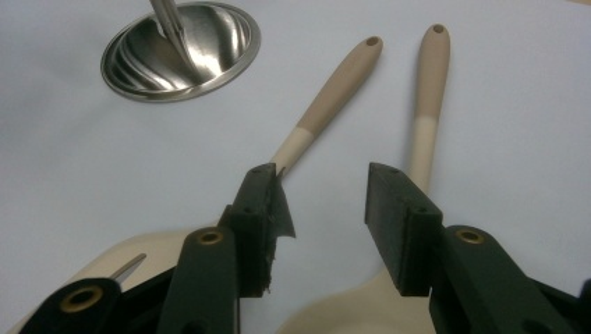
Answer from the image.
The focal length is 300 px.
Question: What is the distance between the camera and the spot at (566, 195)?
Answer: 17.6 centimeters

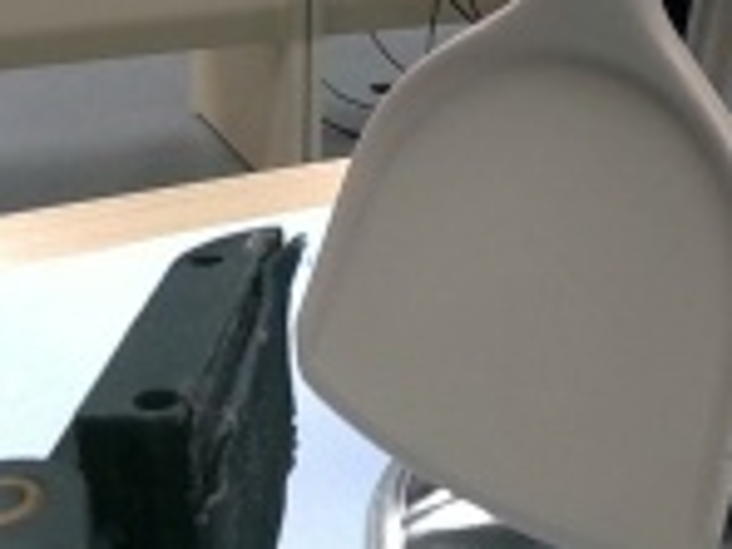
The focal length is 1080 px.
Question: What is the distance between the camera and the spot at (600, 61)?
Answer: 18.5 centimeters

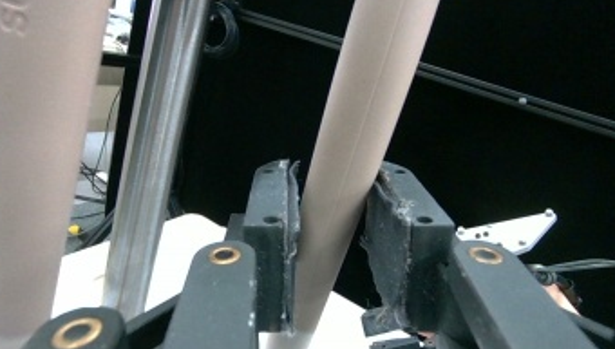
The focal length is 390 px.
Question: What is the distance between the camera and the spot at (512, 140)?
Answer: 104.2 centimeters

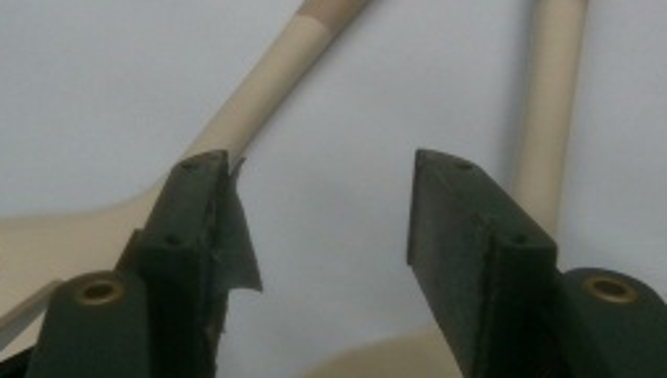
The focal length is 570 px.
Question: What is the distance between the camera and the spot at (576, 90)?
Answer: 18.9 centimeters

